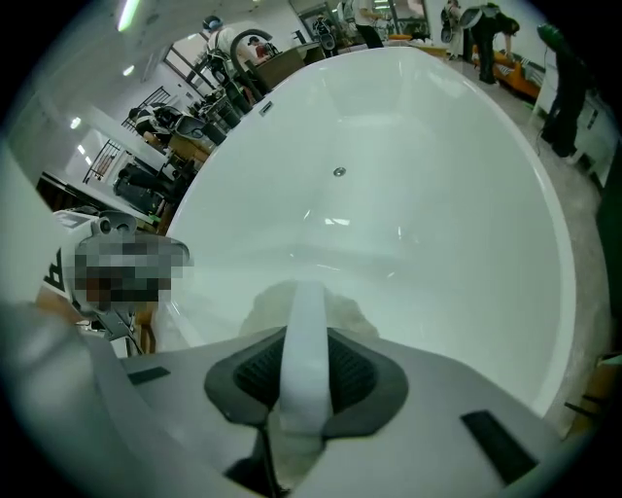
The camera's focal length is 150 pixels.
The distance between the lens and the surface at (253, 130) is 42.7 centimeters.
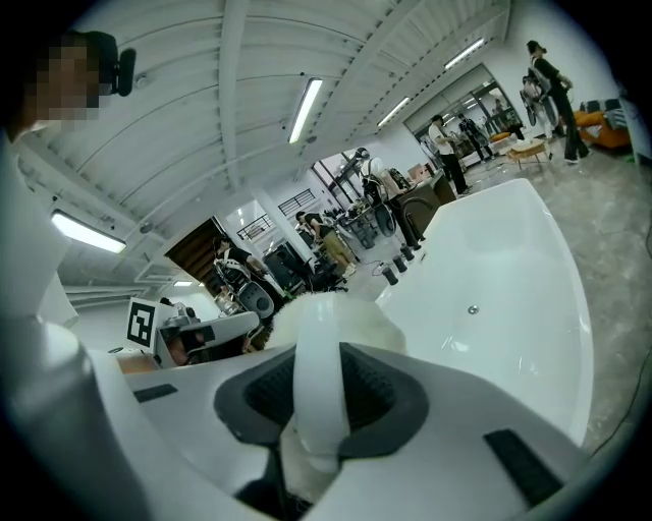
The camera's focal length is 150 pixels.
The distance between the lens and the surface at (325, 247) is 273.9 centimeters.
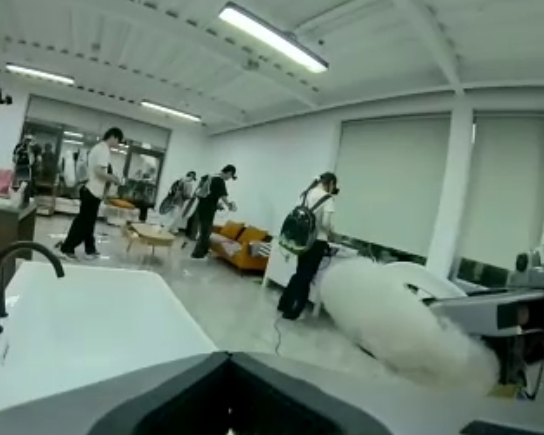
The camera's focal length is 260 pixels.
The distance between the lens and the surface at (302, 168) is 409.1 centimeters.
